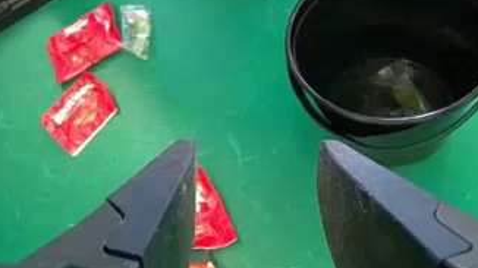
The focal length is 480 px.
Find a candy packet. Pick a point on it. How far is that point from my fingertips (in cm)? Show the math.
Where the fingertips would meet: at (270, 168), depth ≈ 10.9 cm
Candy packet: at (87, 40), depth ≈ 56.7 cm
Ahead = object depth − fingertip depth = 56.7 − 10.9 = 45.8 cm
Right of the fingertips ≈ -17.3 cm
Down from the fingertips ≈ -7.4 cm
Total distance = √(ahead² + right² + down²) = √(45.8² + (-17.3)² + (-7.4)²) = 49.5 cm
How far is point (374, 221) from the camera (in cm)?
7.7
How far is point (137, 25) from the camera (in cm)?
55.5
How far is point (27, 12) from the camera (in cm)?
64.1
